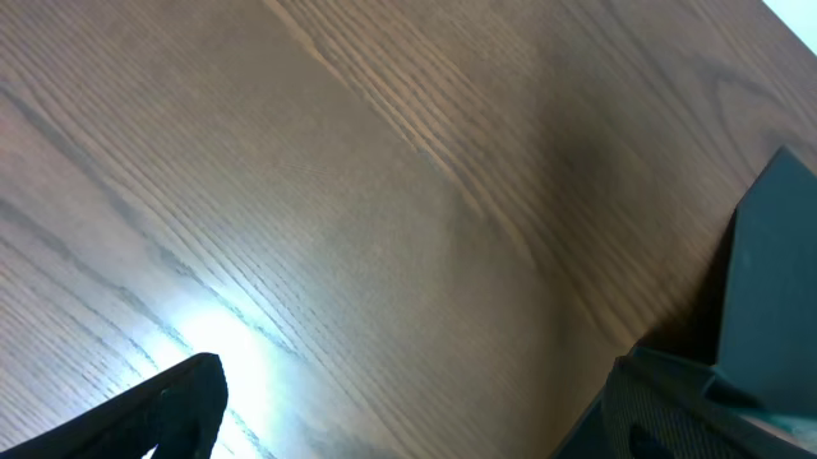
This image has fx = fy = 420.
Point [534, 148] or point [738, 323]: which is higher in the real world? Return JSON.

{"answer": "point [738, 323]"}

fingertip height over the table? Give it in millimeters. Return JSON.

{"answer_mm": 242}

